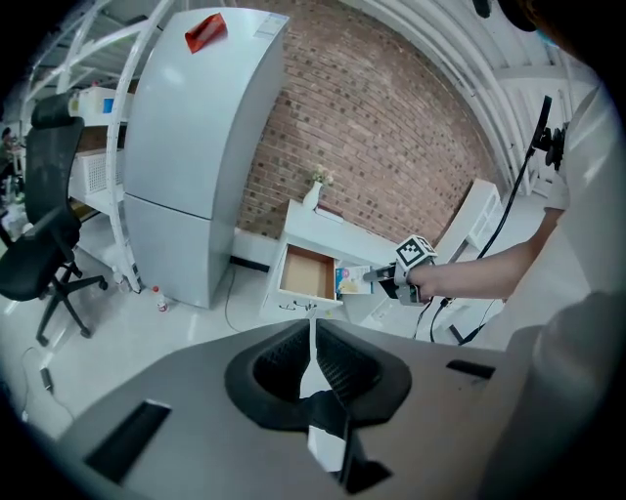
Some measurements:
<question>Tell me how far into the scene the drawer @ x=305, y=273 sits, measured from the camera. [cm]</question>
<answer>Approximately 86.0 cm</answer>
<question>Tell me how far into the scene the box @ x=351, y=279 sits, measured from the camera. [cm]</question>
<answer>Approximately 46.9 cm</answer>
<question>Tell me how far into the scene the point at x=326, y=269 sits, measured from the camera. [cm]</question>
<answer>Approximately 92.6 cm</answer>
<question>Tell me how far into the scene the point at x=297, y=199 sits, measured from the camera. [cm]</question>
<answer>Approximately 119.7 cm</answer>
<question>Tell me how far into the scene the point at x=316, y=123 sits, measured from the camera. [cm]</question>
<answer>Approximately 89.8 cm</answer>
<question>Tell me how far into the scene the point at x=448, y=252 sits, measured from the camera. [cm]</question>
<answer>Approximately 147.5 cm</answer>
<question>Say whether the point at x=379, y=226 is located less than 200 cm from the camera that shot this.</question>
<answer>Yep</answer>
